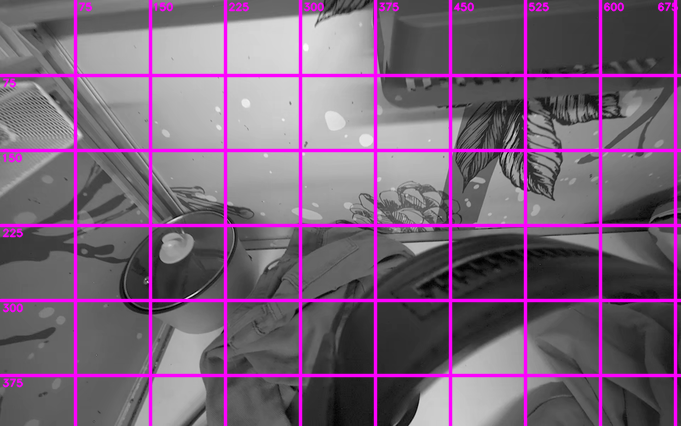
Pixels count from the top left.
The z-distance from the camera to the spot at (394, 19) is sixteen centimetres.
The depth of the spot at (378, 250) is thirty-six centimetres.
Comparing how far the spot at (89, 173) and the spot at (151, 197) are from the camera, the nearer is the spot at (89, 173).
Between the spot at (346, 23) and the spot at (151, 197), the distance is forty-three centimetres.
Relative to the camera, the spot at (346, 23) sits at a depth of twenty-nine centimetres.
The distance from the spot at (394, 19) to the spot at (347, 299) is thirty centimetres.
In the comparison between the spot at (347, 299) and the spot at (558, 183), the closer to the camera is the spot at (347, 299).
